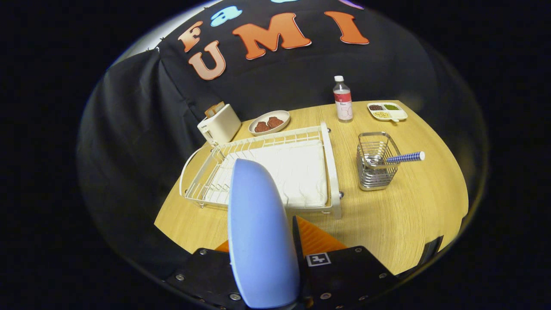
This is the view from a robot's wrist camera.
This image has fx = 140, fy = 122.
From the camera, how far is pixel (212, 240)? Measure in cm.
Approx. 26.1cm
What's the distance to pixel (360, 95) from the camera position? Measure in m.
Approx. 0.554m
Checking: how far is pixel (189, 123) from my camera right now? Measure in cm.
Approx. 83.6cm
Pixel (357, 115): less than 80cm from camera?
Yes
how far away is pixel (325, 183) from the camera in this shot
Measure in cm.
Approx. 28.6cm
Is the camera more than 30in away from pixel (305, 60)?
No
